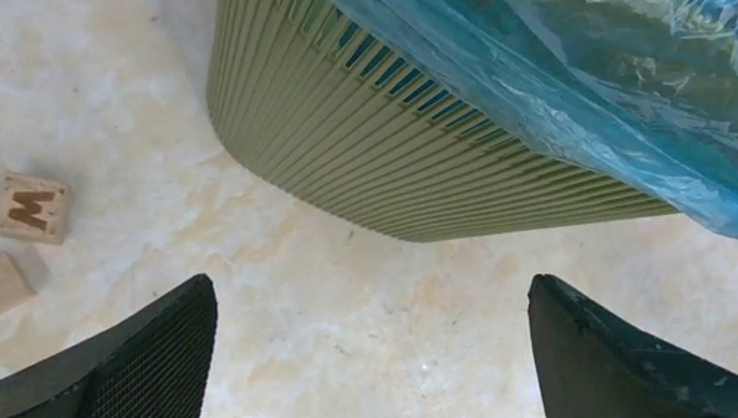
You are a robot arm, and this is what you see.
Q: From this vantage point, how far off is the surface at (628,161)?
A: It's 0.162 m away.
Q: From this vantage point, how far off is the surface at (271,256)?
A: It's 0.383 m away.
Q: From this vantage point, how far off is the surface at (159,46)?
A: It's 0.381 m away.
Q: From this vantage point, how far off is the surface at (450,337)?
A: It's 0.414 m away.
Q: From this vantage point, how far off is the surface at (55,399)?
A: It's 0.078 m away.
